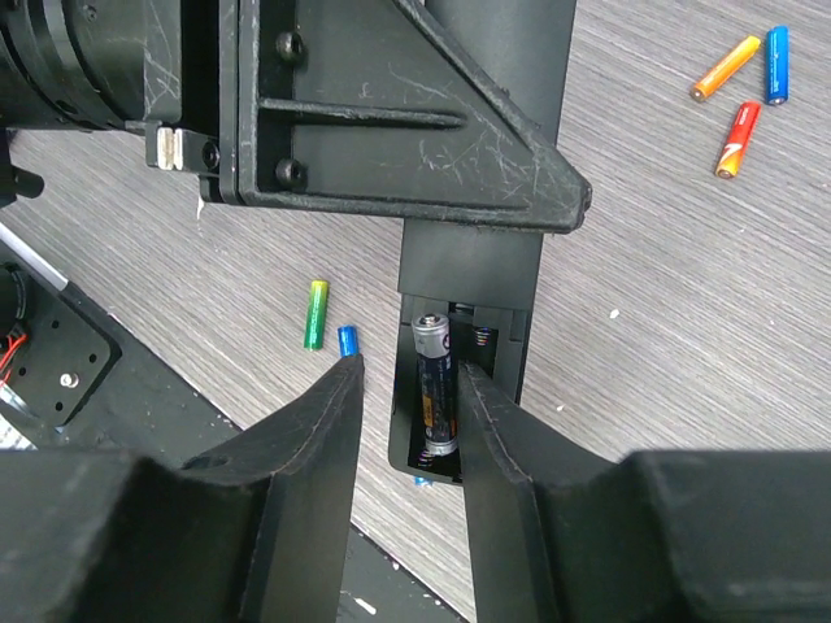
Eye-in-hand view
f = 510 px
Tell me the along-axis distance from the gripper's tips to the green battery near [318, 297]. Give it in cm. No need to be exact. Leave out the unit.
13

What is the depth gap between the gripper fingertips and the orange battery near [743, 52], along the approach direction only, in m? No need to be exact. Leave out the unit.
0.21

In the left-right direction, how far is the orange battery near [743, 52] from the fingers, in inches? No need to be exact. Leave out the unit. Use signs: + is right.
7

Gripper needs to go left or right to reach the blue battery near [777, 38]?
right

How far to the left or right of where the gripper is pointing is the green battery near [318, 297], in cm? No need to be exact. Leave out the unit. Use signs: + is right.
-6

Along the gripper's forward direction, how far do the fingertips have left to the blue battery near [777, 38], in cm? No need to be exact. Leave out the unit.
22

